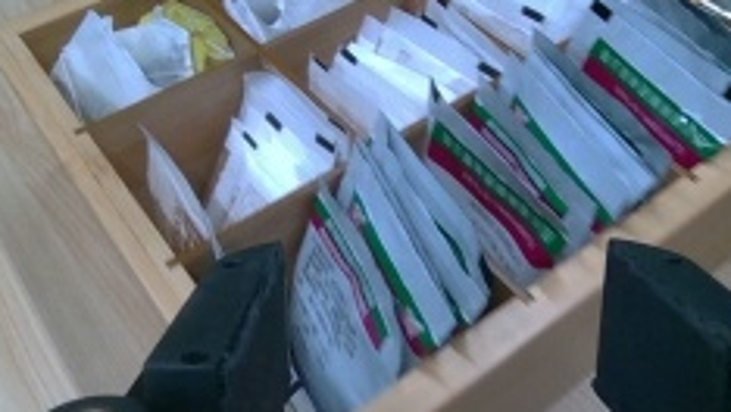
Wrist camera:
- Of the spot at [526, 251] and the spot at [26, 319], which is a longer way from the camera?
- the spot at [26, 319]
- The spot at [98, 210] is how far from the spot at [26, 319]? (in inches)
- 3.7 inches
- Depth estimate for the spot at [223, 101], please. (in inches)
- 10.1 inches
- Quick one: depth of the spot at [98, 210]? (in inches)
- 8.2 inches
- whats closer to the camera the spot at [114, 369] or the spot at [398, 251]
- the spot at [398, 251]
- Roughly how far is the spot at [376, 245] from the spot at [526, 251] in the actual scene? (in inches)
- 1.7 inches
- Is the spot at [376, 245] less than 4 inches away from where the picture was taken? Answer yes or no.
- no
